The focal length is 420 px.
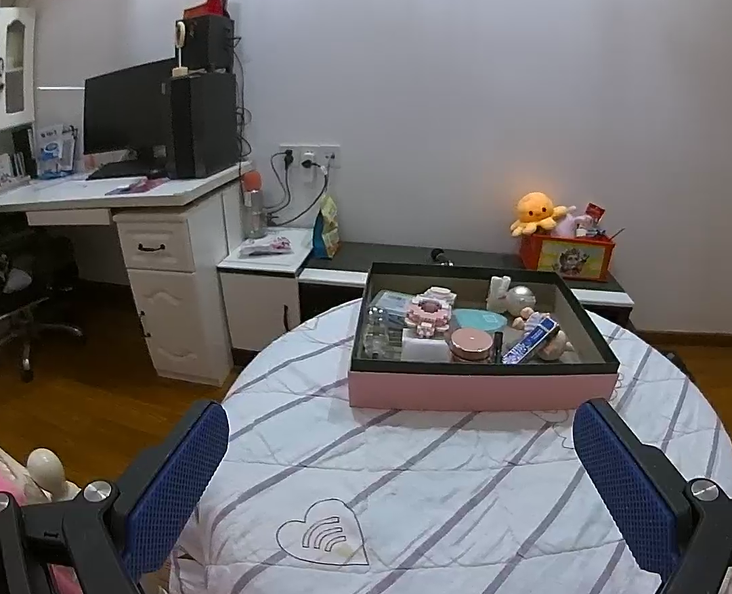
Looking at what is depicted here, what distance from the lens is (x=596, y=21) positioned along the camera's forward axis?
3.691 feet

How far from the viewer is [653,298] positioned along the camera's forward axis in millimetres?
1569

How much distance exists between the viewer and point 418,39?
1289 millimetres

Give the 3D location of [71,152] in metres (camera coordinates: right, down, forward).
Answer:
(-1.515, -0.706, 1.640)

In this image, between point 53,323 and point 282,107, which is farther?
point 53,323

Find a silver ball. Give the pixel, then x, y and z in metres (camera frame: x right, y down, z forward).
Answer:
(521,298), at (0.206, 0.003, 0.530)

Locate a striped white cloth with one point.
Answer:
[441, 547]

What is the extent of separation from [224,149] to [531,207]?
112.8 cm

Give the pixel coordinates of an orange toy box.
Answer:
(573, 254)

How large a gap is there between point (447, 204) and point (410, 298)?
43.41 inches

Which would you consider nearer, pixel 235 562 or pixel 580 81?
pixel 235 562

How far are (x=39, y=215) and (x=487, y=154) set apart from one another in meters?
1.751

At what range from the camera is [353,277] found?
1.390 metres

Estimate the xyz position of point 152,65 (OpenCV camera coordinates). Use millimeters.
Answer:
(-858, -886, 1295)

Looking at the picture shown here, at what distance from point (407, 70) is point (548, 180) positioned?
674mm

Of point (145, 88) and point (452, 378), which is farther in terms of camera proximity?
point (145, 88)

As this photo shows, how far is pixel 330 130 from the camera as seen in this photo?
149.1 cm

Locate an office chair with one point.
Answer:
(25,283)

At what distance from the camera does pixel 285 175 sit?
1581mm

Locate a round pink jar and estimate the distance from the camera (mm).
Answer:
(470, 344), 410 mm

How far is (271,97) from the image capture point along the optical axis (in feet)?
4.781

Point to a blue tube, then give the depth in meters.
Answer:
[533,344], 0.435 meters

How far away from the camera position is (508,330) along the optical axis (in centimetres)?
52.9
